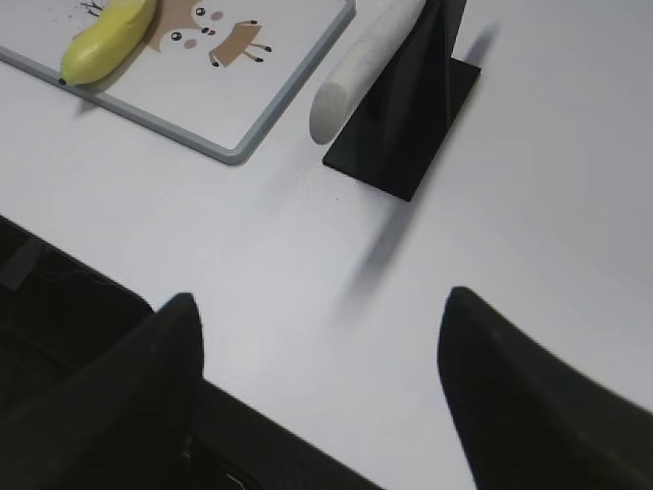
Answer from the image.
Prompt: If I'm looking through this camera, how far away is the white handle at (362, 63)? (Unit: m)
Response: It's 0.248 m away.

Prompt: If I'm looking through this camera, how far away is the point at (604, 133)? (Unit: m)
Response: It's 0.412 m away.

Prompt: If I'm looking through this camera, how far away is the point at (135, 432)? (Unit: m)
Response: It's 0.082 m away.

Prompt: If I'm looking through this camera, how far away is the point at (188, 363)? (Unit: m)
Response: It's 0.108 m away.

Prompt: If I'm looking through this camera, how far away is the point at (587, 326)? (Unit: m)
Response: It's 0.337 m away.

Prompt: If I'm looking through this camera, how far away is the point at (407, 25)? (Unit: m)
Response: It's 0.280 m away.

